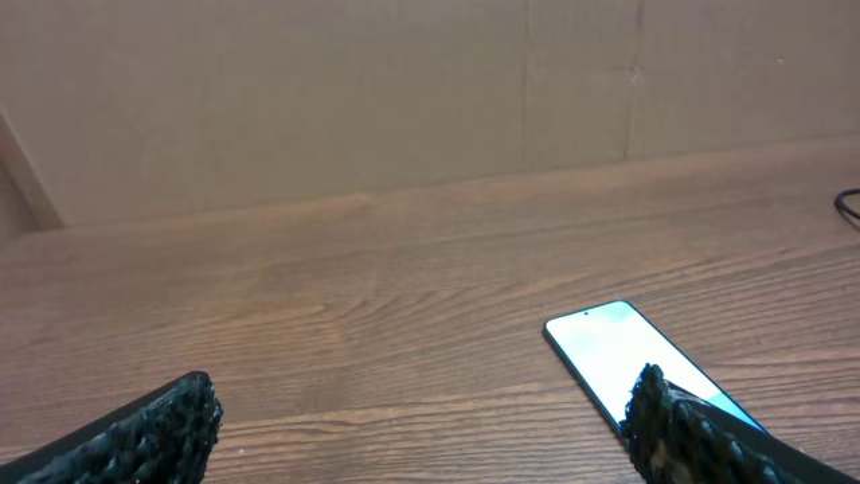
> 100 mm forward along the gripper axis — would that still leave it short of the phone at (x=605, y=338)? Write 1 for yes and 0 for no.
1
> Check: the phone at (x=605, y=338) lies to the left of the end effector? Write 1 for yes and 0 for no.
0
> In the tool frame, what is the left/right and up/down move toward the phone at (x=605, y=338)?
127 mm to the right, 129 mm down
